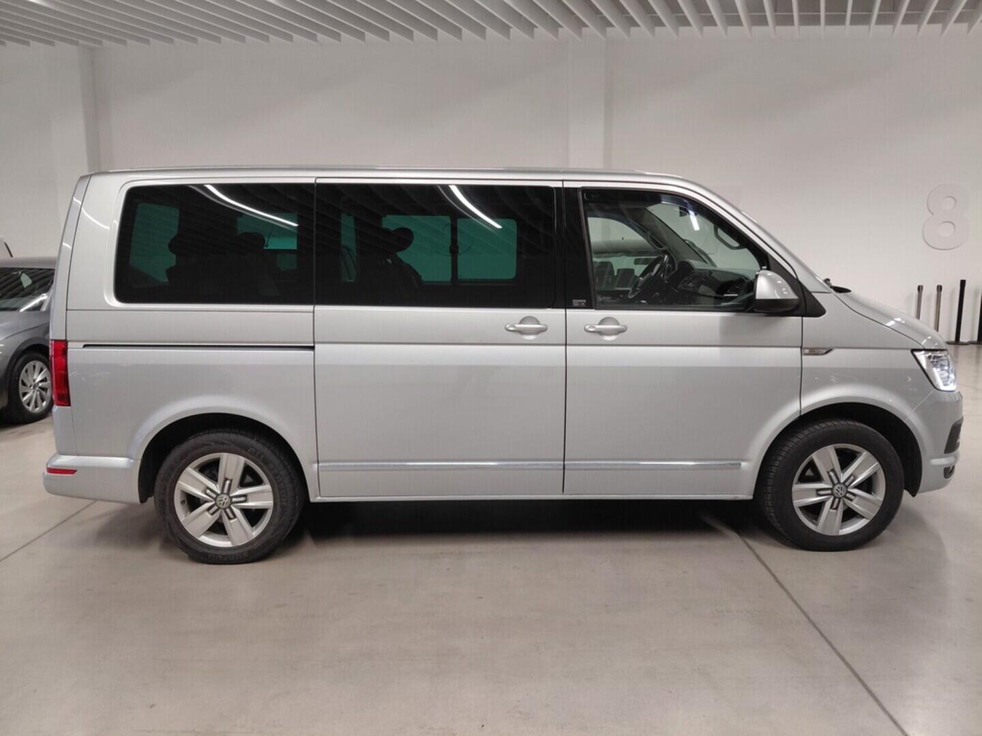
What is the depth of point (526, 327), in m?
3.25
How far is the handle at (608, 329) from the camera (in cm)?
328.7
